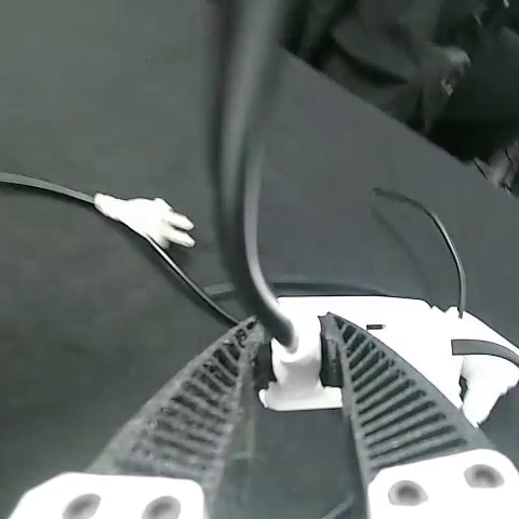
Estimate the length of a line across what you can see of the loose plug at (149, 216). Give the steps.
Real size ~ 5.0 cm
Edges: (117, 198), (195, 242)
Size in the image = sqrt((195 - 117)**2 + (242 - 198)**2) = 90 px
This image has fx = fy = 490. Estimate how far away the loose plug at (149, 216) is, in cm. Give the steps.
Depth = focal length * real size / size in the image = 490 * 5.0 / 90 = 27.2 cm
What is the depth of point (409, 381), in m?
0.100
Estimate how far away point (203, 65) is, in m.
0.375
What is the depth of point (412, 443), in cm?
8.5
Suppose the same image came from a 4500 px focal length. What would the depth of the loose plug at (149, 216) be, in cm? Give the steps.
Depth = focal length * real size / size in the image = 4500 * 5.0 / 90 = 250.0 cm
